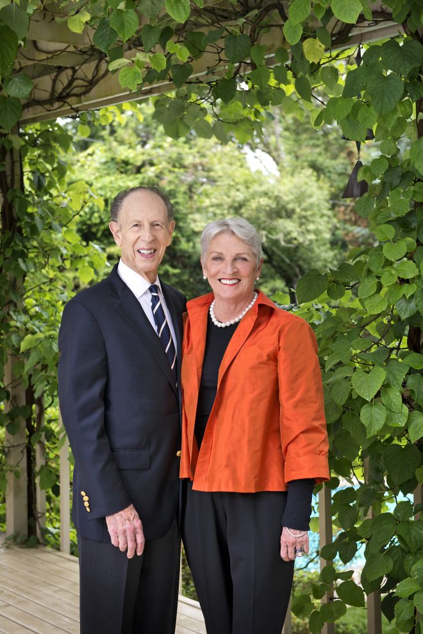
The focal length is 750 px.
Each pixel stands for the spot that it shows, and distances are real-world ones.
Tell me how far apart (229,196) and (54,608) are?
10.3m

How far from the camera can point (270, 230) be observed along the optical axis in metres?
12.6

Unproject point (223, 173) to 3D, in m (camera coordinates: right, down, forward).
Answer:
(0.20, -2.41, 12.53)

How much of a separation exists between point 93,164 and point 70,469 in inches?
317

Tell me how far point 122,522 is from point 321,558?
36.4 inches

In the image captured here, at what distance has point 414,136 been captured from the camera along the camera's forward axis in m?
2.10

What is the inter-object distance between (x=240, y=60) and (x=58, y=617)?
2.02 meters

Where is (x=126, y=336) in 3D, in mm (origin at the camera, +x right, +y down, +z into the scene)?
(-203, 47, 1778)

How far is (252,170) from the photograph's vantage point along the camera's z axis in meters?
12.6

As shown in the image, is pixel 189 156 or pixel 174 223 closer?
pixel 174 223

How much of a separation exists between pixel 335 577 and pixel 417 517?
37 cm

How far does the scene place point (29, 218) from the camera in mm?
3391

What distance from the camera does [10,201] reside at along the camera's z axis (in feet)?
11.1

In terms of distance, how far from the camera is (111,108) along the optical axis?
4.14 metres

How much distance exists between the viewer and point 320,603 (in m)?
2.56

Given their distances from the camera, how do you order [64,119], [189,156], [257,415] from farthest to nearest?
[189,156] > [64,119] > [257,415]

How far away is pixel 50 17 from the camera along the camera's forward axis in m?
2.62

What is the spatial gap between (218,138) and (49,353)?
1.12m

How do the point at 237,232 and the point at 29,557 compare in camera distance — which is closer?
the point at 237,232

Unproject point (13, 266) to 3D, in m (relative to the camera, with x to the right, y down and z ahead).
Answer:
(-0.88, -0.22, 3.29)

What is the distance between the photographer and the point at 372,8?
2.23 m

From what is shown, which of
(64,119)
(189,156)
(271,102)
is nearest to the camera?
(271,102)

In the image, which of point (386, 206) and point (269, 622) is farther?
point (386, 206)
